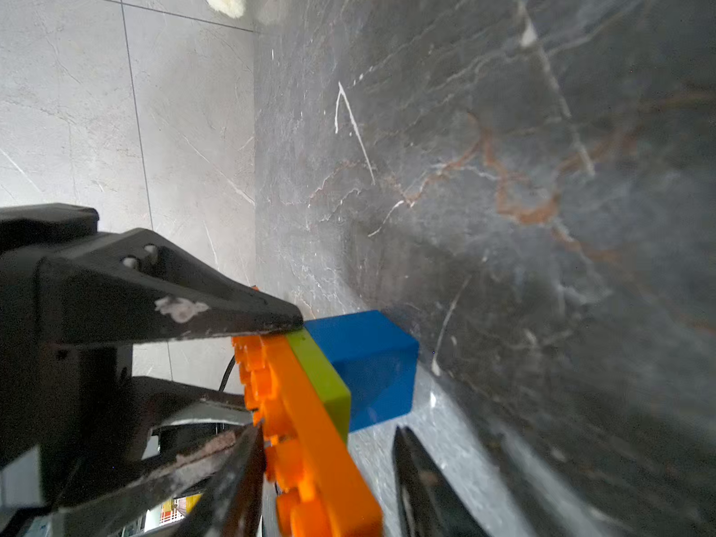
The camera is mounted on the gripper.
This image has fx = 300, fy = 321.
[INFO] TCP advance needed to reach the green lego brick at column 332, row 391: 0.6 cm
